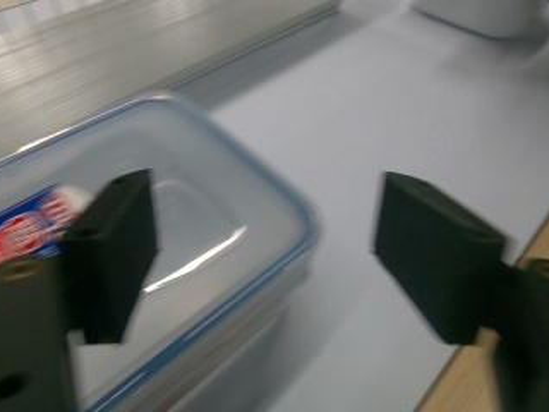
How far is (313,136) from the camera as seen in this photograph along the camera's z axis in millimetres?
280

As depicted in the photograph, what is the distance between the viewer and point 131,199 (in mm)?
86

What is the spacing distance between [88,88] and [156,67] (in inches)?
2.20

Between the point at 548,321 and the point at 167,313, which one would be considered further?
the point at 167,313

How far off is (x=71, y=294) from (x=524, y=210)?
0.27 metres

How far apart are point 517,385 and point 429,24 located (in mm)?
415

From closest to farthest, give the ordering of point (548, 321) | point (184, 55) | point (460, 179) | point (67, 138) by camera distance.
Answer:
point (548, 321) < point (67, 138) < point (460, 179) < point (184, 55)

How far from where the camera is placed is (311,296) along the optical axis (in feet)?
0.66

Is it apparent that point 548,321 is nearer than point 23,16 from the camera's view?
Yes

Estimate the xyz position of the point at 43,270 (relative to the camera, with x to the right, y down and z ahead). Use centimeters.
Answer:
(-4.5, 1.2, 6.8)

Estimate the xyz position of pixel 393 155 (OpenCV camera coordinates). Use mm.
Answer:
(85, -36, 275)

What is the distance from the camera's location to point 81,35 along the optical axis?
315 mm

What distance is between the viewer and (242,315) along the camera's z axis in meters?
0.13

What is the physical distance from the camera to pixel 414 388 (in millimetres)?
178

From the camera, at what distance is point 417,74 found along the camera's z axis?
0.34 m

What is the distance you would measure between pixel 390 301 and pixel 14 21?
1.301 feet

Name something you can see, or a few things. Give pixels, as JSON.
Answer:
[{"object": "clear lidded box", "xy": [162, 232]}]

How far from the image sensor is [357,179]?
25.7cm
